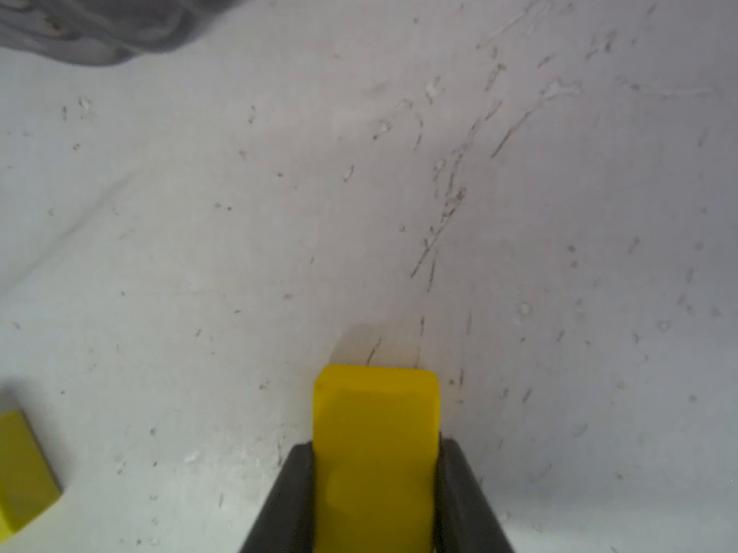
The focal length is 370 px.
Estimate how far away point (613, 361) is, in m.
0.10
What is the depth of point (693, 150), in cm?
9.2
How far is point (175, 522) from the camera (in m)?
0.11
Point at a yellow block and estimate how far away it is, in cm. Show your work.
Position in the image: (375, 444)
Opposite edges: (315, 477), (434, 478)
Span in pixels = √((434 - 315)² + (478 - 477)²) = 119 px
Actual span ≈ 2.7 cm
Distance = focal length · actual span / span in pixels = 370 · 2.7 / 119 = 8.4 cm
